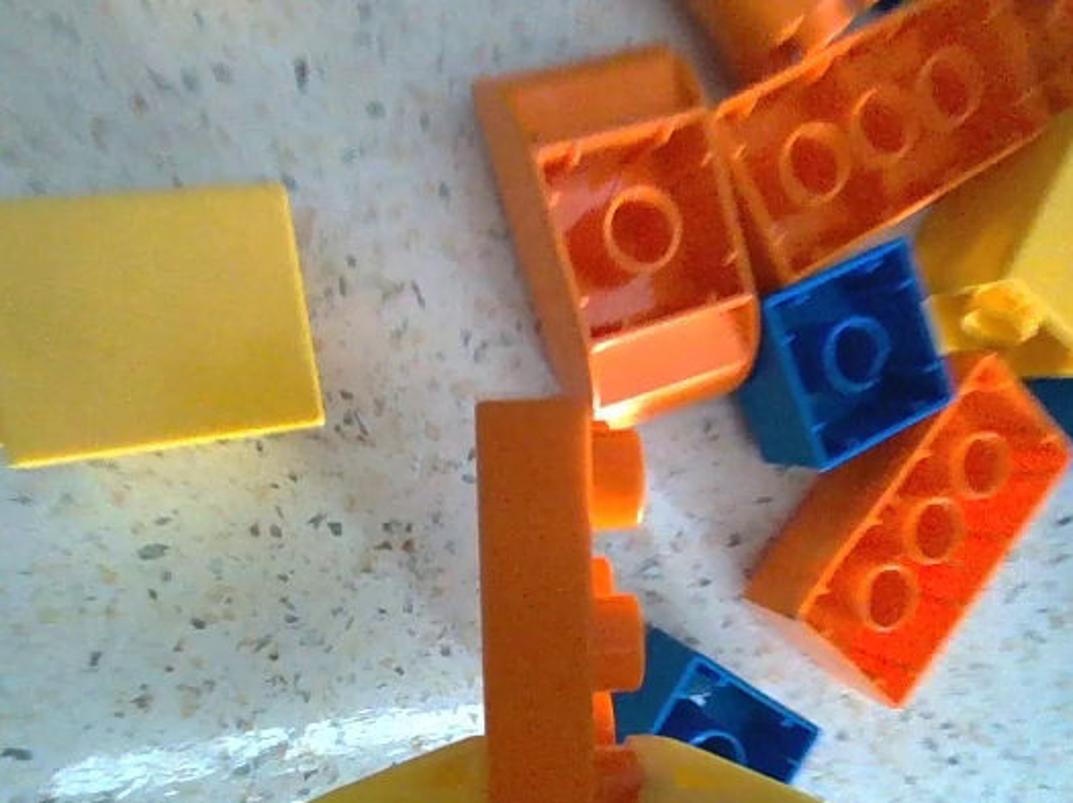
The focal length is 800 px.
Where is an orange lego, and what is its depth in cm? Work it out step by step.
Position in the image: (612, 182)
Edge pixels: (579, 66), (678, 405)
Apparent span = sqrt((678 - 579)^2 + (405 - 66)^2) = 353 px
Physical span ≈ 5.7 cm
Distance from the camera = focal length * physical span / apparent span = 800 * 5.7 / 353 = 12.9 cm
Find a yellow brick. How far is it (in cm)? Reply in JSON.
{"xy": [1049, 254], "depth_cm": 14.0}
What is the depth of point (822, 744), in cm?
17.3
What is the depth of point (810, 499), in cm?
16.2
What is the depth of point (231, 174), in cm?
12.8
